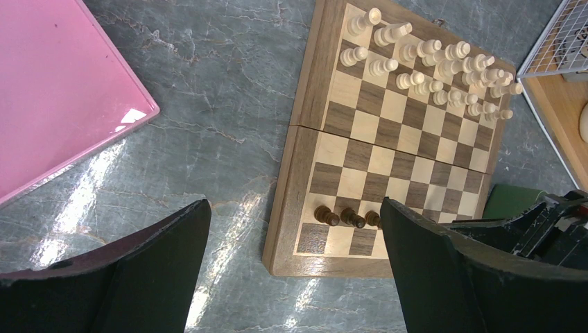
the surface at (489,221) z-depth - 10.9 inches
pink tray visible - yes
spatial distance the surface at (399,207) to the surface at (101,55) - 9.2 inches
